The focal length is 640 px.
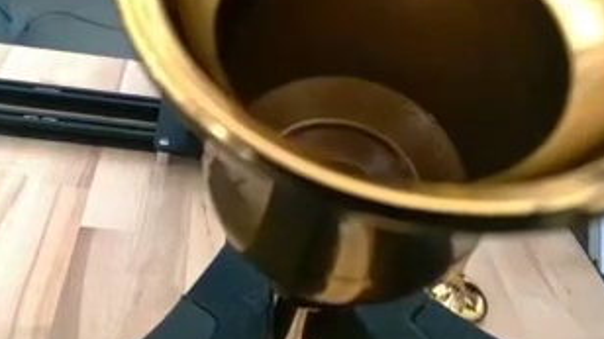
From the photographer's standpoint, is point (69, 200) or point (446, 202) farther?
point (69, 200)

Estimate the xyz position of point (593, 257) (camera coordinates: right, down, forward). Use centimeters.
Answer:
(27.4, 8.3, 63.9)

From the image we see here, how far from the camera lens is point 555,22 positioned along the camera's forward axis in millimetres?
79

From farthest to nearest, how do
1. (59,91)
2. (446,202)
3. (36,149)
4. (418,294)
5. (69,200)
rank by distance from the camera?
1. (59,91)
2. (36,149)
3. (69,200)
4. (418,294)
5. (446,202)

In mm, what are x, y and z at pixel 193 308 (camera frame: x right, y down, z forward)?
(-12, 16, 71)

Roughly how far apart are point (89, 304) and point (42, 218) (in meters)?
0.103

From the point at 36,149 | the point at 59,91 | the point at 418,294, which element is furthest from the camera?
the point at 59,91

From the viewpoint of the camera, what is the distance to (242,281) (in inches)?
3.14

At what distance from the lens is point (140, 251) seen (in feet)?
1.695

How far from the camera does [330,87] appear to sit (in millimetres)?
91

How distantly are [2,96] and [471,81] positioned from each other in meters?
0.640

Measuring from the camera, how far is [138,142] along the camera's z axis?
62.4 cm

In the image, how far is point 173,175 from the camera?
1.981 ft

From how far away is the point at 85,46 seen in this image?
8.169 ft

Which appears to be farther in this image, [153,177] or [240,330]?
[153,177]

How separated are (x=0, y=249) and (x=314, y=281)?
48.2 cm

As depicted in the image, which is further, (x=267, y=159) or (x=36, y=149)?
(x=36, y=149)

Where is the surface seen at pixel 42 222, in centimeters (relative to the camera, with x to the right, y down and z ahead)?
(-22.0, 4.5, 51.8)

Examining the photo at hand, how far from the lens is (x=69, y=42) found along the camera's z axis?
2.492 meters

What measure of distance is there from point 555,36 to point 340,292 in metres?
0.040

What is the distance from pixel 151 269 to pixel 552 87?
0.461 m

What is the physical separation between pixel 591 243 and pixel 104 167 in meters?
0.475

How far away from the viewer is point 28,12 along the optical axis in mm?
2618
